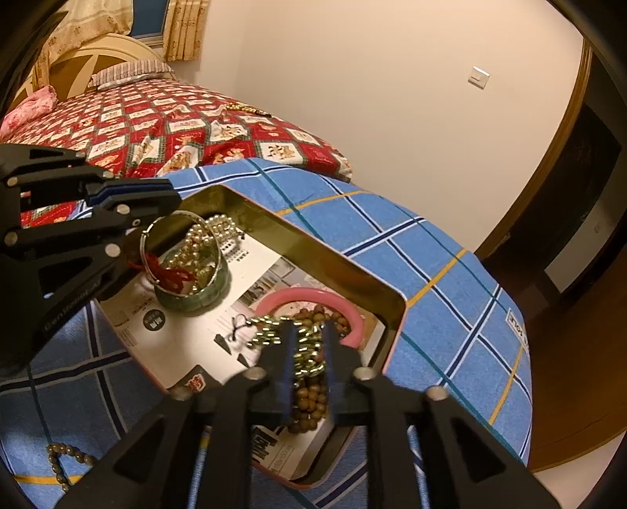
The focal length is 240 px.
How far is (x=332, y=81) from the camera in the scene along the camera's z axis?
1134 mm

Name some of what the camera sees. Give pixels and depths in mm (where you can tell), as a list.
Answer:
- pink dish [353,313]: 175 mm
- gold chain [270,333]
- bangle [176,219]
- tin [353,270]: 182 mm

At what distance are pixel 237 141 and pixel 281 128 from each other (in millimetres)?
158

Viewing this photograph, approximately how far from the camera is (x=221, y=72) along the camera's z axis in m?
1.578

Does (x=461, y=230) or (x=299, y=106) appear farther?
(x=299, y=106)

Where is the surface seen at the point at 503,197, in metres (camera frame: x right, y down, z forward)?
(0.932, -0.330, 0.813)

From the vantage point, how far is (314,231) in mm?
251

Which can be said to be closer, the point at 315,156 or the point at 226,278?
the point at 226,278

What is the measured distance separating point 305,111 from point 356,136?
44.7 centimetres

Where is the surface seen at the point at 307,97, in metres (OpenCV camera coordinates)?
(0.007, -1.126, 1.309)

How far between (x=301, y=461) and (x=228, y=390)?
0.324 feet

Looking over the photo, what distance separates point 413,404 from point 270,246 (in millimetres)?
185

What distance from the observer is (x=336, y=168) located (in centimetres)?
48.9

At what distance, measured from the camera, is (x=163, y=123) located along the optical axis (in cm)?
36.1

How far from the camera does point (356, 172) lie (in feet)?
4.458

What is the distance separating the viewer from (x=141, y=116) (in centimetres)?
44.2

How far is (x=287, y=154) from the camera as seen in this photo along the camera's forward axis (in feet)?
1.299

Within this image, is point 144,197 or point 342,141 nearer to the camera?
point 144,197
